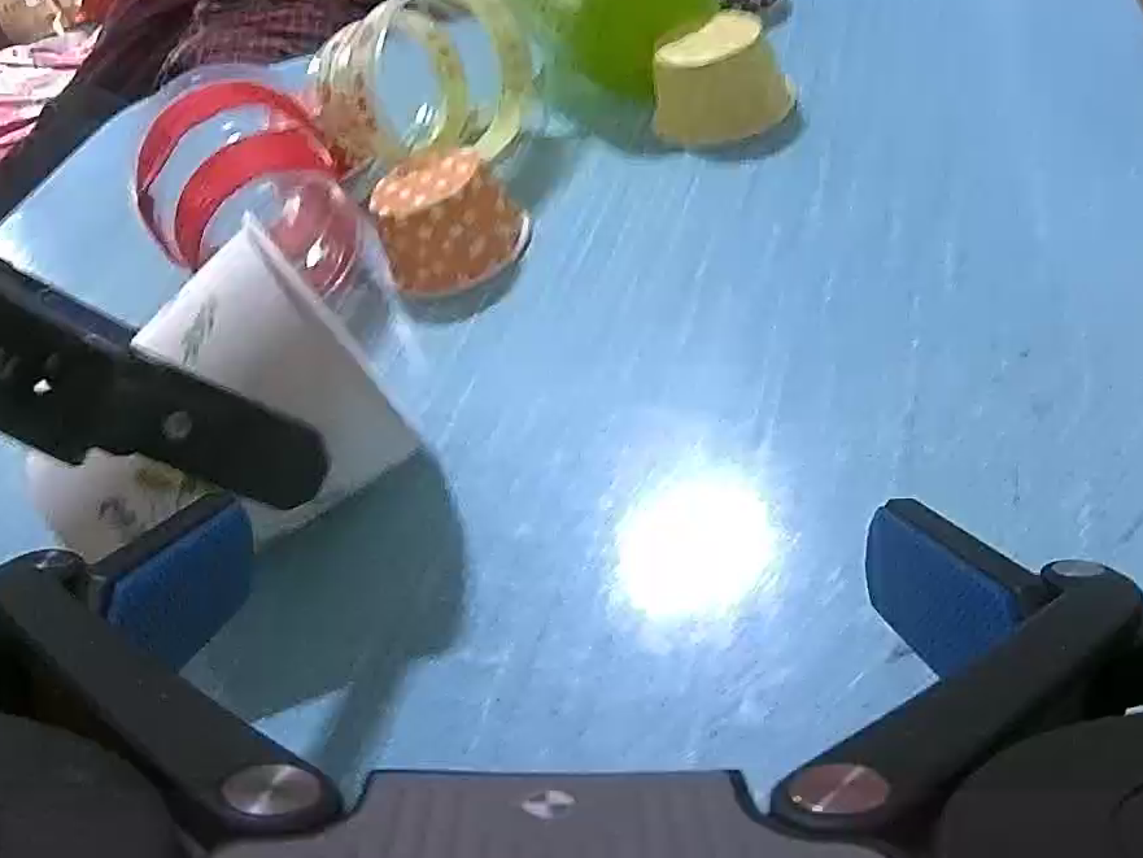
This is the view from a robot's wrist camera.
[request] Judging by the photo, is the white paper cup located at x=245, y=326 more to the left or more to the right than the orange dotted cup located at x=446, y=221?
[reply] left
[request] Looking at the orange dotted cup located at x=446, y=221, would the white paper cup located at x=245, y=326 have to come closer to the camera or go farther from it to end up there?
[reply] farther
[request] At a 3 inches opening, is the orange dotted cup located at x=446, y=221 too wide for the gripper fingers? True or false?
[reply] False.
